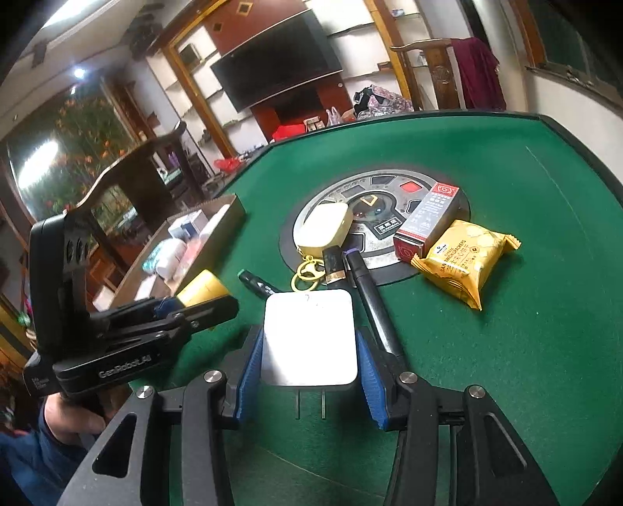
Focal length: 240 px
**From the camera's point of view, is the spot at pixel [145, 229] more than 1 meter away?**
yes

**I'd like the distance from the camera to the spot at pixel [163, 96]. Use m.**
Close to 2.066 meters.

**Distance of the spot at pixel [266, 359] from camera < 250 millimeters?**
yes

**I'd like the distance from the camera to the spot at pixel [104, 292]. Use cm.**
About 182.7 centimeters from the camera.

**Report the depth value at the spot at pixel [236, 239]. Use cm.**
35.1 centimeters, roughly.

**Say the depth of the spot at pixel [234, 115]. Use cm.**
It's 227.1 centimeters away.

